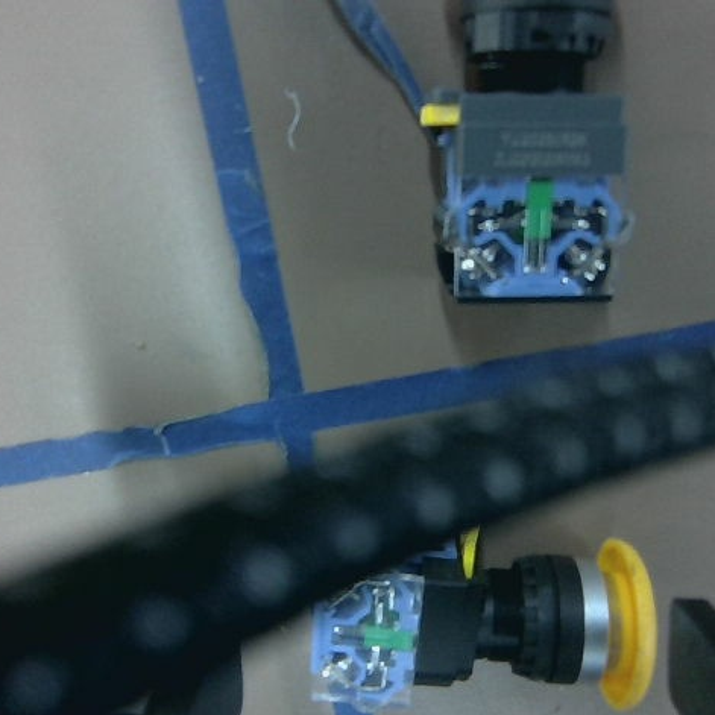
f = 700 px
sideways offset of the yellow button at [527, 645] from fingertips: right: 18 millimeters
camera depth of the yellow button at [527, 645]: 162 millimeters
